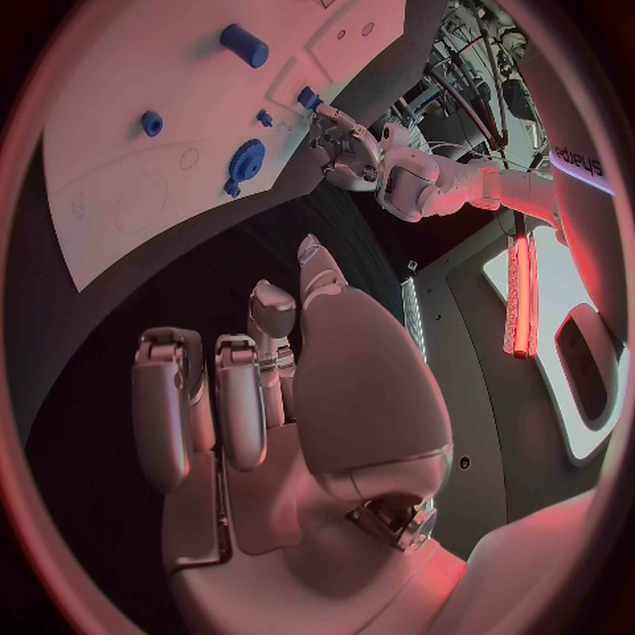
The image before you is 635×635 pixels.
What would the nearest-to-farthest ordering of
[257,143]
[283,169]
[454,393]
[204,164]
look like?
[204,164]
[257,143]
[283,169]
[454,393]

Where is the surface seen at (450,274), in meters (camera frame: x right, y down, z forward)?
(1.843, -0.456, 1.949)

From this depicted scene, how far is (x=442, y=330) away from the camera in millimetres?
1633

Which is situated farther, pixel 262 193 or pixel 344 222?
pixel 344 222

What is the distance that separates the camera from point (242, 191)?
28.8 centimetres

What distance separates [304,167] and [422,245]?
8.268 ft

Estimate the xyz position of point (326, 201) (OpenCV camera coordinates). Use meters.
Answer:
(0.144, -1.002, 1.783)

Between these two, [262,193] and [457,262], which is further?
[457,262]

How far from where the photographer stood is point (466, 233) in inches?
79.29

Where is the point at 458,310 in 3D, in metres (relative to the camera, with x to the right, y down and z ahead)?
(1.615, -0.060, 1.594)

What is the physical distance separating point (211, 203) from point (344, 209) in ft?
6.88

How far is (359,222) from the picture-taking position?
220.3 cm

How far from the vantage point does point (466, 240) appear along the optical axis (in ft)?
6.65

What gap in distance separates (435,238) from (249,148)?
2866mm

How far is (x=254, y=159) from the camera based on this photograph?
0.21 metres

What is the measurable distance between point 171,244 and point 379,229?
103.09 inches

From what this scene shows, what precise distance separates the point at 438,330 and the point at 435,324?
7.7cm

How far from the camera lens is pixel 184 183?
0.505 feet

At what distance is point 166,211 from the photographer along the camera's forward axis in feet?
0.52

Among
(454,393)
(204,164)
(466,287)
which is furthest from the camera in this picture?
(466,287)

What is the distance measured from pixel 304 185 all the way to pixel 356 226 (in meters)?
1.70

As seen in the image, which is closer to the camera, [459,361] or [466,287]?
[459,361]

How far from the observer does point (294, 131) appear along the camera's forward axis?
0.25 metres
